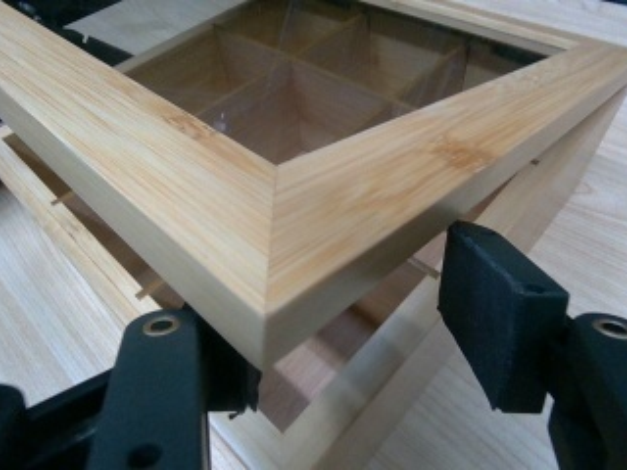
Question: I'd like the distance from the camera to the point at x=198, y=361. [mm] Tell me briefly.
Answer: Roughly 62 millimeters.

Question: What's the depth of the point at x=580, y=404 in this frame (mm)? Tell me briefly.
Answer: About 65 millimeters from the camera.

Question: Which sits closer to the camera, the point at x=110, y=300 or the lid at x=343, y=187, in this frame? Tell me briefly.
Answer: Going with the lid at x=343, y=187.

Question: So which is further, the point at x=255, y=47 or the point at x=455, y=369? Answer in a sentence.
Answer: The point at x=255, y=47 is deeper.

